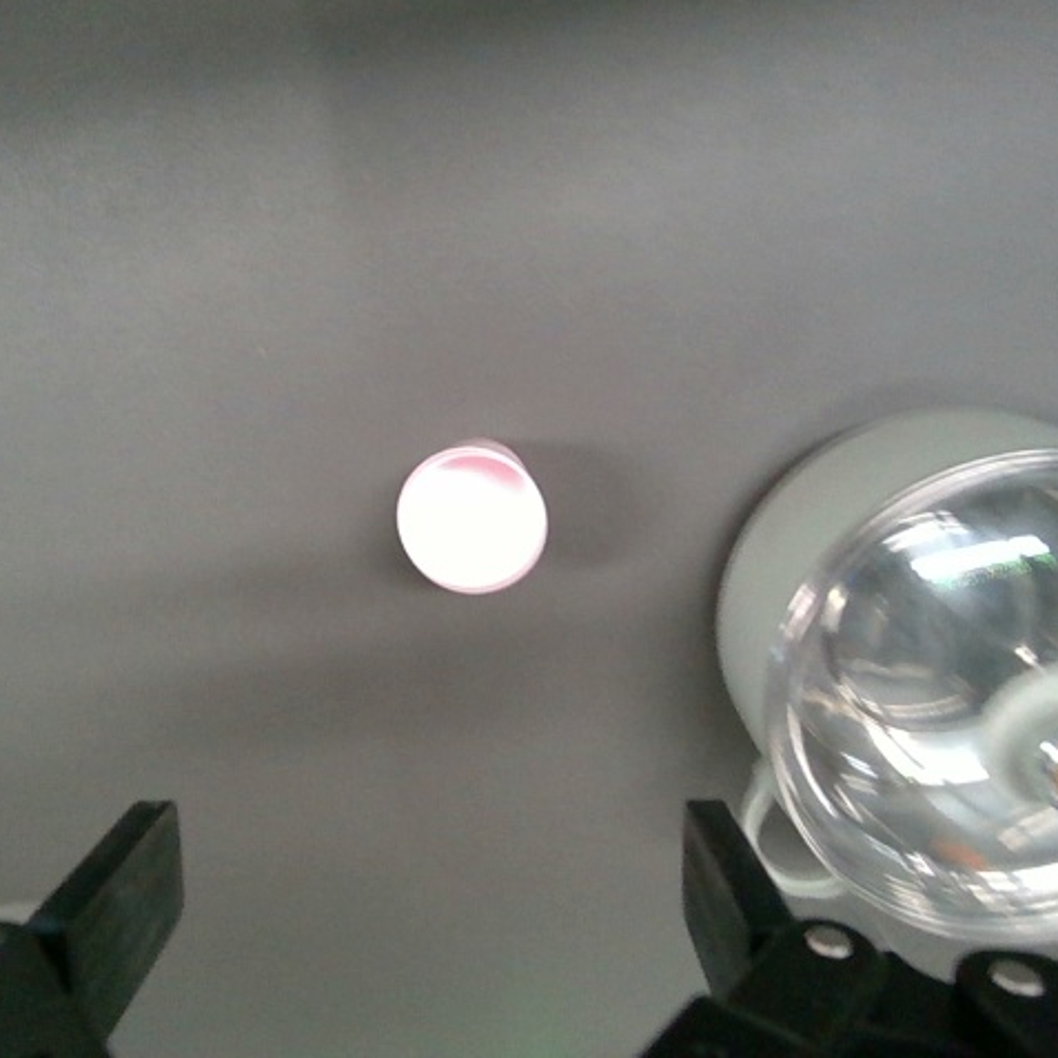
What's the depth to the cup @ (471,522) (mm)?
The depth is 450 mm.
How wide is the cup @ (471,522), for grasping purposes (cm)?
7.8 cm
